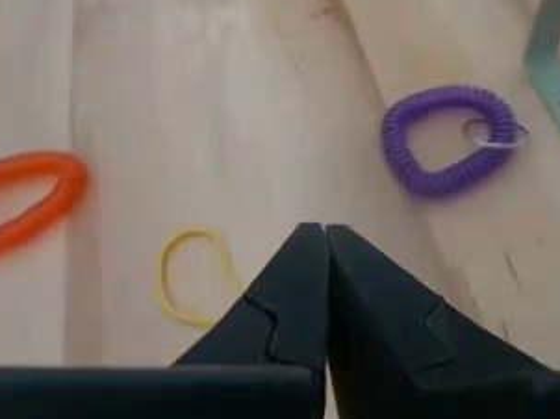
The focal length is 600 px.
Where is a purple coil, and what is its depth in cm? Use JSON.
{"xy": [431, 184], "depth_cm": 22.4}
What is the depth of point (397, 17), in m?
0.284
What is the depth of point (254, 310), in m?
0.072
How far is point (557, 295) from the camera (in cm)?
19.8
